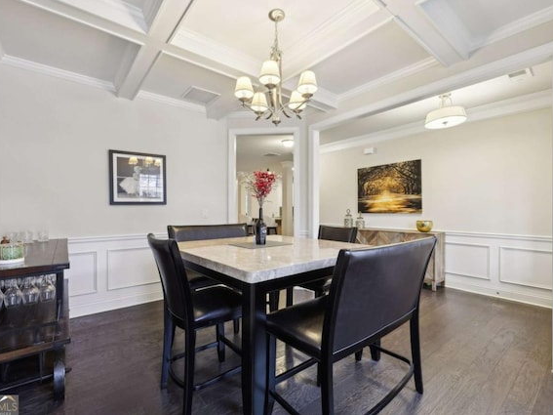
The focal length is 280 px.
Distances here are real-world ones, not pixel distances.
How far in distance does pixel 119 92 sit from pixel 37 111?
2.61 ft

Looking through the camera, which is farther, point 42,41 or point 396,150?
point 396,150

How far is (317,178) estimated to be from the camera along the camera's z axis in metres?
3.87

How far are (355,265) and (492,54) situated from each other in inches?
91.9

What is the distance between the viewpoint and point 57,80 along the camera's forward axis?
2801 millimetres

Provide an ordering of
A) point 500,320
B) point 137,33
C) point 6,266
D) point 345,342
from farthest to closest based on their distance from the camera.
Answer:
point 500,320
point 137,33
point 6,266
point 345,342

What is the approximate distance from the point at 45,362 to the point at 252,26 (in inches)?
117

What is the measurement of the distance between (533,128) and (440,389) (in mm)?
3414

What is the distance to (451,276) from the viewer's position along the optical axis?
4.16m

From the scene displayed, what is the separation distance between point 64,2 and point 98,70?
122 centimetres

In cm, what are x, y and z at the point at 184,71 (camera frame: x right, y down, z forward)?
(-95, -139, 282)

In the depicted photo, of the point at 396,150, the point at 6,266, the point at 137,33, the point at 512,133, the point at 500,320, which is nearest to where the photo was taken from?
the point at 6,266

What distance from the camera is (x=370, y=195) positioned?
5194mm

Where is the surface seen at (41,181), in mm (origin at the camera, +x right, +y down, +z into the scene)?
(-2382, -266, 2729)

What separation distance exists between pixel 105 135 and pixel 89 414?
8.83 ft

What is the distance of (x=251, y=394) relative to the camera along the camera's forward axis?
4.16ft

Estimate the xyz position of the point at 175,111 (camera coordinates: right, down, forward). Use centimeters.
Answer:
(-134, -126, 360)

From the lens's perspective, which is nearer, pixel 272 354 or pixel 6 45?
pixel 272 354

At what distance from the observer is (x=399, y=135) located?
187 inches

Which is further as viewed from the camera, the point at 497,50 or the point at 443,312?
the point at 443,312

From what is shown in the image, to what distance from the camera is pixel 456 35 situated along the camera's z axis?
216cm

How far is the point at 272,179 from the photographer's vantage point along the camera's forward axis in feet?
6.87

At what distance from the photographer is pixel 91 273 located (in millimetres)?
2997
